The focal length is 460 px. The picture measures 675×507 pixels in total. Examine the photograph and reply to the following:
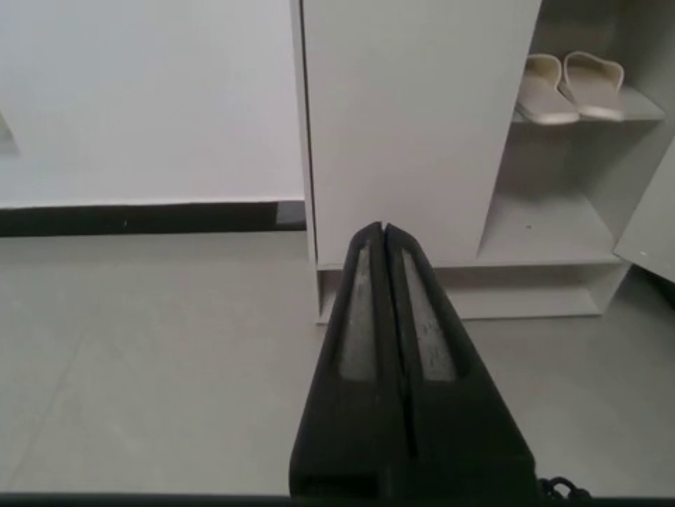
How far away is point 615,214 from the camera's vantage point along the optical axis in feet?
2.18

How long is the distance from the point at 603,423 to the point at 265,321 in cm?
49.6

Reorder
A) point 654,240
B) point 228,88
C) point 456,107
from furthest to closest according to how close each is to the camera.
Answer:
point 228,88 > point 654,240 > point 456,107

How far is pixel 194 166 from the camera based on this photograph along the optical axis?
80.0 cm

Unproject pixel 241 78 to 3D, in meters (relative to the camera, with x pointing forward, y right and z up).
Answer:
(0.701, -0.143, 0.261)

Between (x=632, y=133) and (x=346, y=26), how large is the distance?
0.44m

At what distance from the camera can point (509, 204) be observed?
0.73 metres

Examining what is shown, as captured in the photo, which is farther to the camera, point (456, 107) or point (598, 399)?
point (598, 399)

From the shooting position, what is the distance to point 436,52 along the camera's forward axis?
44.1 cm

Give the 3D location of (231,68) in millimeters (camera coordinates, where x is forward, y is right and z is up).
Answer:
(691, -156, 272)

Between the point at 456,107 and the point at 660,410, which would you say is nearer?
the point at 456,107

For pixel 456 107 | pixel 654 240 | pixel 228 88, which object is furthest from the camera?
pixel 228 88

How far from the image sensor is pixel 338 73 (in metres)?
0.45

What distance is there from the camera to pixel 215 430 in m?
0.60

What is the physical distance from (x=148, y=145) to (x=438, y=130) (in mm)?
501

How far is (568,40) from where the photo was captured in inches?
26.66

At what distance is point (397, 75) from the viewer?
452 mm

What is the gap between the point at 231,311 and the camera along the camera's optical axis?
0.74 metres

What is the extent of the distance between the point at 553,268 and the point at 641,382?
0.699ft

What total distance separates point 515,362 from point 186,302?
20.35 inches

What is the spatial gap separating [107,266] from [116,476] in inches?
14.96

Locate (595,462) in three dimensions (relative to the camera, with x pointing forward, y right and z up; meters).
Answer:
(0.569, 0.322, -0.261)
